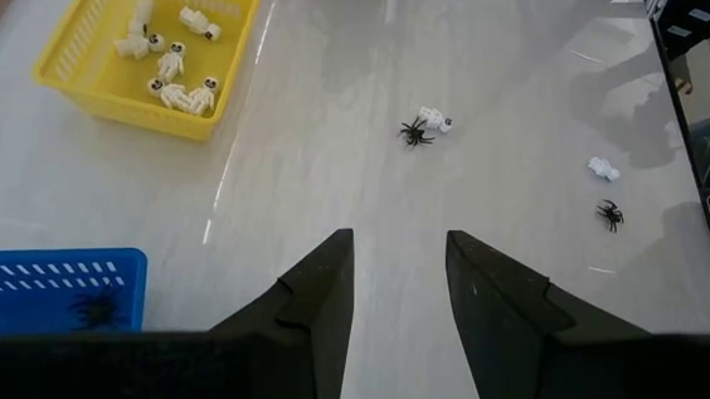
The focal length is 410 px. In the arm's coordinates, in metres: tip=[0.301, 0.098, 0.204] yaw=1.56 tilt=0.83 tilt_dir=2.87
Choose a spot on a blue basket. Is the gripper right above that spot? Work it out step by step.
Blue basket: at (22, 286)
Going straight down, the gripper lands at: (301, 323)
Offset right in the image ≈ -0.166 m
Offset up in the image ≈ 0.013 m
Image right, in the arm's axes = (cos(yaw), sin(yaw)) = (cos(1.56), sin(1.56)) = (0.011, 1.000)
Image up, in the arm's axes = (-sin(yaw), cos(yaw)) = (-1.000, 0.011)
Move = offset right · image right + offset up · image up = -0.166 · (0.011, 1.000) + 0.013 · (-1.000, 0.011) = (-0.015, -0.166) m
Target = tip + move = (0.301, 0.098) + (-0.015, -0.166) = (0.286, -0.068) m
Distance to move = √((-0.015)² + (-0.166)²) = 0.167 m
Lined up (within 0.02 m)? 0.167 ≥ 0.02, so no
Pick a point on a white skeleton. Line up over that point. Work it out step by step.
White skeleton: at (173, 66)
Going straight down, the gripper lands at: (301, 323)
Offset right in the image ≈ -0.118 m
Offset up in the image ≈ 0.189 m
Image right, in the arm's axes = (cos(yaw), sin(yaw)) = (cos(1.56), sin(1.56)) = (0.011, 1.000)
Image up, in the arm's axes = (-sin(yaw), cos(yaw)) = (-1.000, 0.011)
Move = offset right · image right + offset up · image up = -0.118 · (0.011, 1.000) + 0.189 · (-1.000, 0.011) = (-0.190, -0.116) m
Target = tip + move = (0.301, 0.098) + (-0.190, -0.116) = (0.111, -0.018) m
Distance to move = √((-0.190)² + (-0.116)²) = 0.223 m
Lined up before the move (within 0.02 m)? 0.223 ≥ 0.02, so no
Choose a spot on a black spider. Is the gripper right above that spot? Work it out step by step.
Black spider: at (93, 306)
Going straight down, the gripper lands at: (301, 323)
Offset right in the image ≈ -0.132 m
Offset up in the image ≈ 0.005 m
Image right, in the arm's axes = (cos(yaw), sin(yaw)) = (cos(1.56), sin(1.56)) = (0.011, 1.000)
Image up, in the arm's axes = (-sin(yaw), cos(yaw)) = (-1.000, 0.011)
Move = offset right · image right + offset up · image up = -0.132 · (0.011, 1.000) + 0.005 · (-1.000, 0.011) = (-0.006, -0.132) m
Target = tip + move = (0.301, 0.098) + (-0.006, -0.132) = (0.295, -0.034) m
Distance to move = √((-0.006)² + (-0.132)²) = 0.132 m
Lined up (within 0.02 m)? 0.132 ≥ 0.02, so no
